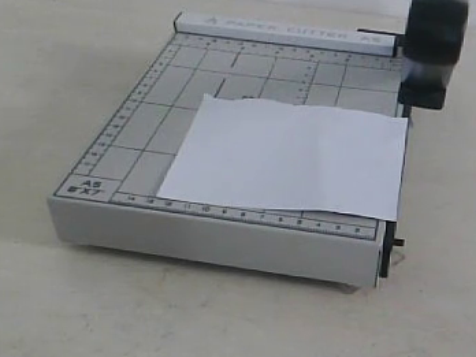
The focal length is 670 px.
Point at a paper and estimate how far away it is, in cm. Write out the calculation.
Pixel: (253, 152)
Edges: (182, 146), (401, 170)
Span in pixels = √((401 - 182)² + (170 - 146)²) = 220 px
True span ≈ 12.9 cm
Depth = focal length · true span / span in pixels = 670 · 12.9 / 220 = 39.3 cm
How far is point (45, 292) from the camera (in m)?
0.36
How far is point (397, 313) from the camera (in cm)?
35.6
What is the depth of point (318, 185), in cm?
36.9
